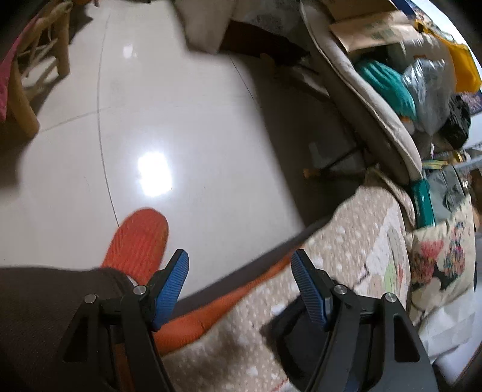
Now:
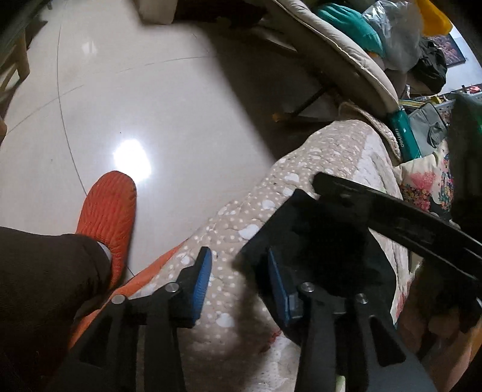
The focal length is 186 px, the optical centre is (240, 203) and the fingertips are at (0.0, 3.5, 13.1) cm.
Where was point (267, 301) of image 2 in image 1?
[282, 358]
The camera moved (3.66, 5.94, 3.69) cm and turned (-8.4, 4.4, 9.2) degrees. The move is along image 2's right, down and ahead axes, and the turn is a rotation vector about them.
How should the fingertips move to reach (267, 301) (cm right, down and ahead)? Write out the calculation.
Same point in image 1: (282, 358)
Lens distortion: too large to triangulate
Depth ≈ 12.9 cm
Right of the camera ≈ 2.1 cm
Down from the camera ≈ 7.6 cm
From the fingertips = (right, down, depth) − fingertips = (2.1, 7.6, 12.9) − (0.0, 3.5, 13.1) = (2.1, 4.1, -0.2) cm
If I closed now, would that point be between the fingertips? no
